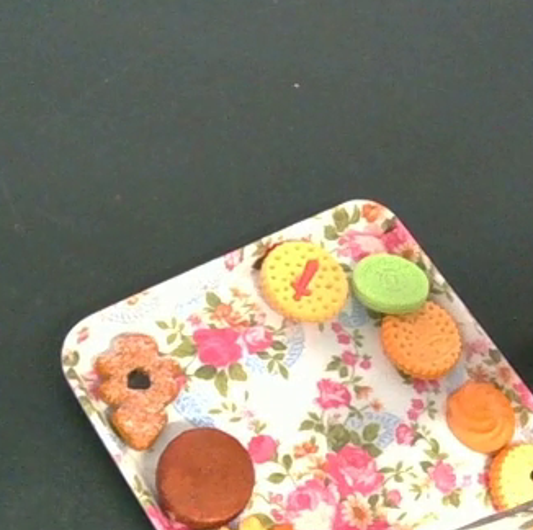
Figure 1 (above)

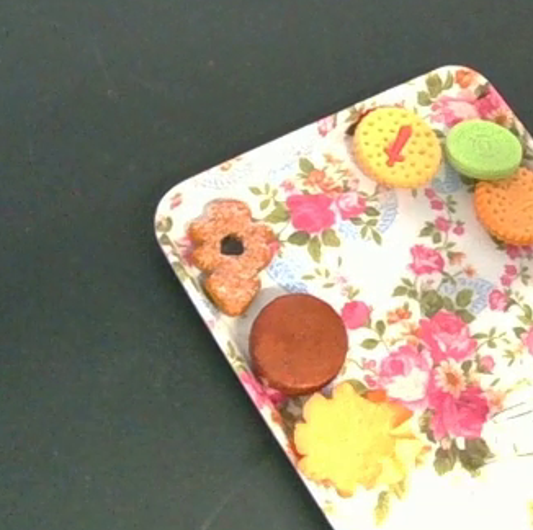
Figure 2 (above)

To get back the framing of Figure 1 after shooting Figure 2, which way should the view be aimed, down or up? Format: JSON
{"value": "up"}
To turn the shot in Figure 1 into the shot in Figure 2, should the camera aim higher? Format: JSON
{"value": "no"}
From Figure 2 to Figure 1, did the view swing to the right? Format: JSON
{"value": "yes"}
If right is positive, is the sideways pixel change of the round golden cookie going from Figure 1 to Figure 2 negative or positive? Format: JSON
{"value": "positive"}
